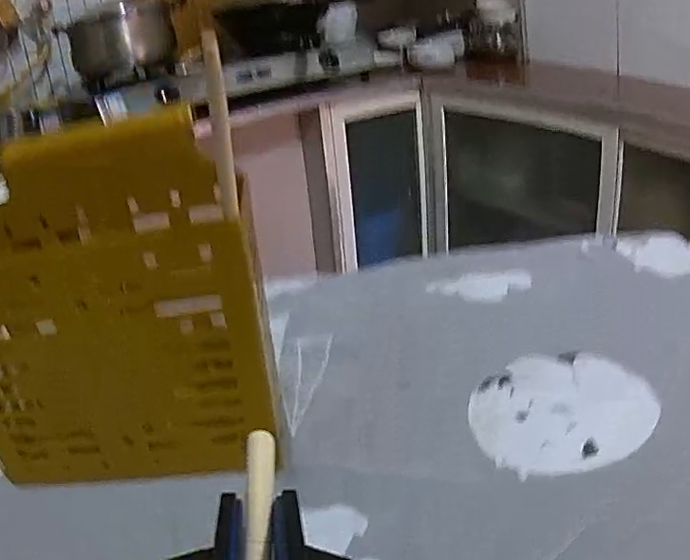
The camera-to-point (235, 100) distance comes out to 47.8 in.
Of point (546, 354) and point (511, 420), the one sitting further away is point (546, 354).
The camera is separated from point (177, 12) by 59.3 in.
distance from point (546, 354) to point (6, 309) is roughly 11.6 in
